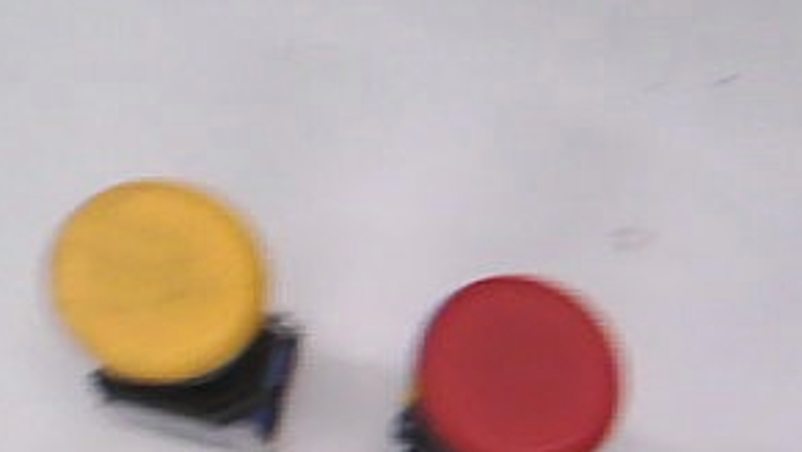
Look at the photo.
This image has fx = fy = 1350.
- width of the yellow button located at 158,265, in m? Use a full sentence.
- Measured across, the yellow button located at 158,265 comes to 0.036 meters.
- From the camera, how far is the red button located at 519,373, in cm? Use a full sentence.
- The camera is separated from the red button located at 519,373 by 24.1 centimeters.
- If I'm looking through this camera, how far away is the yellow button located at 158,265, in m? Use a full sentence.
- From the lens, the yellow button located at 158,265 is about 0.238 meters away.
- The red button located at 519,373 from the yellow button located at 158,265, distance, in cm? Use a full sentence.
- Going straight from the red button located at 519,373 to the yellow button located at 158,265 covers 6.6 centimeters.
